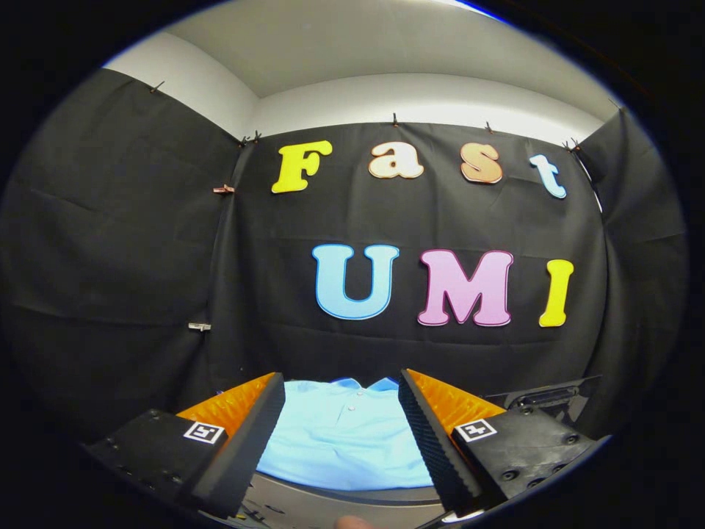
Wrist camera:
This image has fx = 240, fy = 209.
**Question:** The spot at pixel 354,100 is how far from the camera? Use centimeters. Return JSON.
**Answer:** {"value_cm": 115.9}

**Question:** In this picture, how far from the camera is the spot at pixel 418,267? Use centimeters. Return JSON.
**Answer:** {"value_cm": 88.7}

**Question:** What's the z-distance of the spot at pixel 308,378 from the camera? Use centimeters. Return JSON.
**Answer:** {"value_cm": 86.5}

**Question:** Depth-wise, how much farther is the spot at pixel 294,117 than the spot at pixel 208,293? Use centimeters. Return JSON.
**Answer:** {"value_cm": 29.9}

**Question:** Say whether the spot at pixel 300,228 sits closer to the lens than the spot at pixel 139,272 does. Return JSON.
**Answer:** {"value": false}

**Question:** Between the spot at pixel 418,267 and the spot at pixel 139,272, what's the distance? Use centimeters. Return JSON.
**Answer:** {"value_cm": 103.0}

